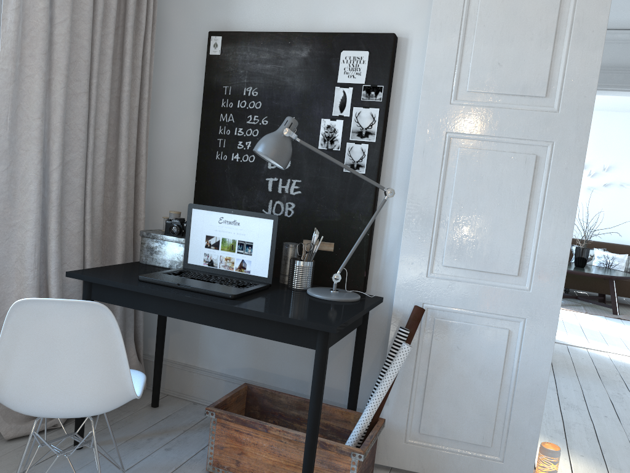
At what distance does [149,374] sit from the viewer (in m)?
3.02

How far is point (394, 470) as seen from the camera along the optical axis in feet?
7.97

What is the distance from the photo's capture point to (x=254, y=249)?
2.33 metres

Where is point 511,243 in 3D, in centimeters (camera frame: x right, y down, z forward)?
(80, -1, 222)

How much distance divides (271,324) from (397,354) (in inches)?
20.8

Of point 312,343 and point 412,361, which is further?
point 412,361

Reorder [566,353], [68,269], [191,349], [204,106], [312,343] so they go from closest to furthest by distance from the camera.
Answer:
1. [312,343]
2. [68,269]
3. [204,106]
4. [191,349]
5. [566,353]

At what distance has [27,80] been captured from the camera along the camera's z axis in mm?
2157

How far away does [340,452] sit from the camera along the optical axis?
1997 millimetres

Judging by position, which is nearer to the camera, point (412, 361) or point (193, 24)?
point (412, 361)

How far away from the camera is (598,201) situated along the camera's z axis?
844 centimetres

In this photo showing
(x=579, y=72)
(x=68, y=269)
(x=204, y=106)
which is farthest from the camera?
(x=204, y=106)

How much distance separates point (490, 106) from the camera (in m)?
2.19

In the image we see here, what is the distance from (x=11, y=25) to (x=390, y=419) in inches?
86.2

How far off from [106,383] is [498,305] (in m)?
1.53

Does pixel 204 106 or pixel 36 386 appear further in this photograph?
pixel 204 106

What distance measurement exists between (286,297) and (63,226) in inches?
41.7

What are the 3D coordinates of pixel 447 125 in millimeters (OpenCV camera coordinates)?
(543, -493, 2233)

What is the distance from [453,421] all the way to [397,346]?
0.45 meters

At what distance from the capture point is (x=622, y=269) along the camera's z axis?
7.87m

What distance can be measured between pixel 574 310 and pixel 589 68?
5.49m

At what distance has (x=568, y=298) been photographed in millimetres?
7368

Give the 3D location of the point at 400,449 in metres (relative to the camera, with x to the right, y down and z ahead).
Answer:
(0.37, 0.89, 2.39)
